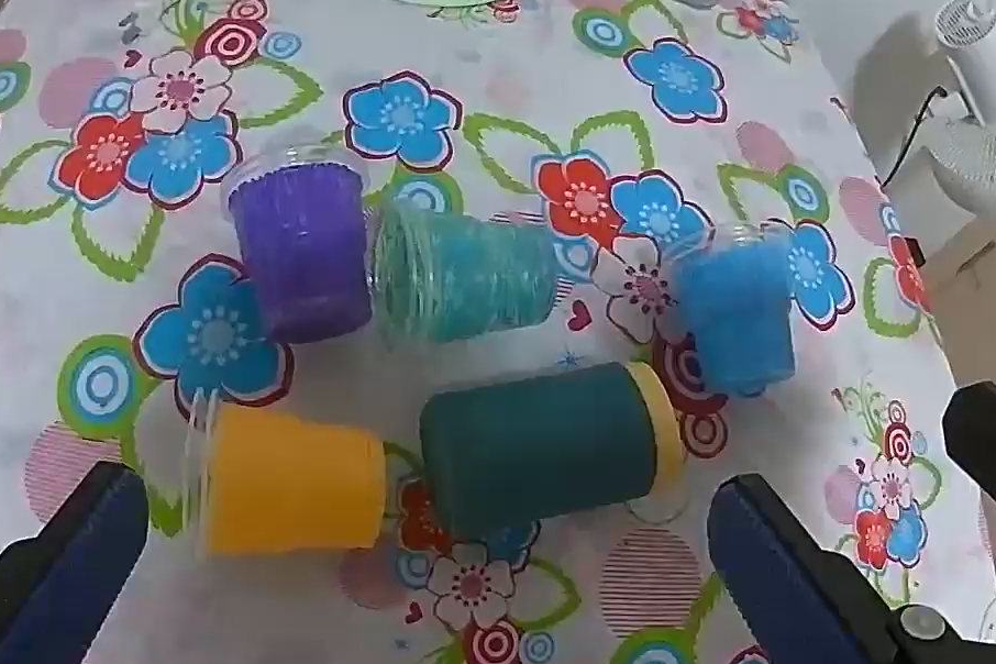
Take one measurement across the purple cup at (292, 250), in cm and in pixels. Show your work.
Real size: about 6.0 cm
Endpoints: (244, 263), (366, 231)
Size in pixels = sqrt((366 - 244)^2 + (263 - 231)^2) = 126 px
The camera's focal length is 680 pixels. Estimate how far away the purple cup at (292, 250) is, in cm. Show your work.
Distance from the camera = focal length * real size / size in pixels = 680 * 6.0 / 126 = 32.4 cm
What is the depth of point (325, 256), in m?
0.309
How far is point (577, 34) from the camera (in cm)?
48.3
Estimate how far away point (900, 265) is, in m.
0.419
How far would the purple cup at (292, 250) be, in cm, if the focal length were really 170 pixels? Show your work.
Distance from the camera = focal length * real size / size in pixels = 170 * 6.0 / 126 = 8.1 cm
